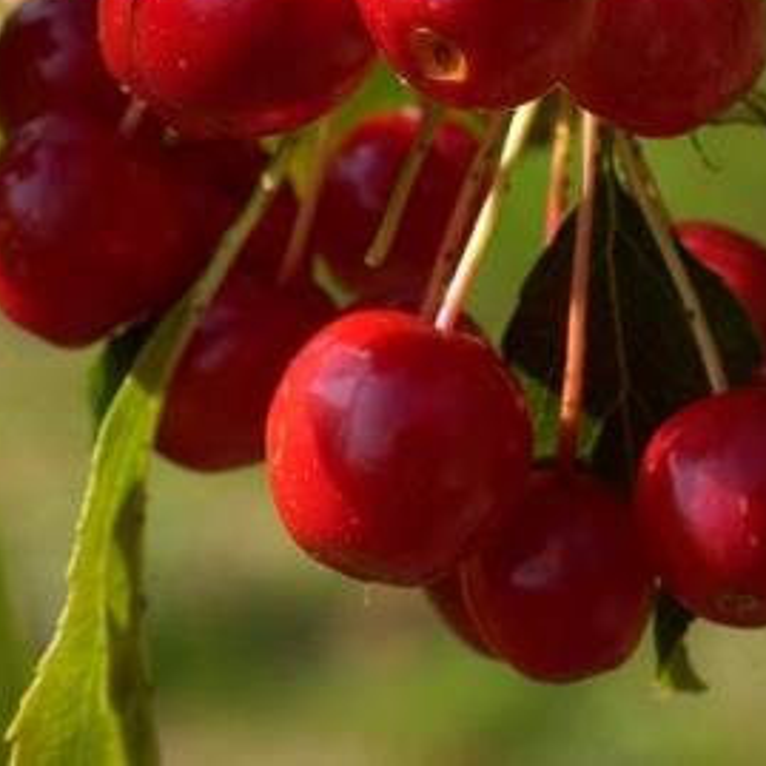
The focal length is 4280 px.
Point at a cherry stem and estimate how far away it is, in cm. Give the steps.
Pixel: (579, 300)
Endpoints: (565, 471), (590, 115)
Span in pixels = sqrt((590 - 565)^2 + (471 - 115)^2) = 357 px
Physical span: about 2.9 cm
Depth = focal length * physical span / span in pixels = 4280 * 2.9 / 357 = 34.8 cm
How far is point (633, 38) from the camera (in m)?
0.322
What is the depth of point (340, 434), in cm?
33.1
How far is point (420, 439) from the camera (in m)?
0.329
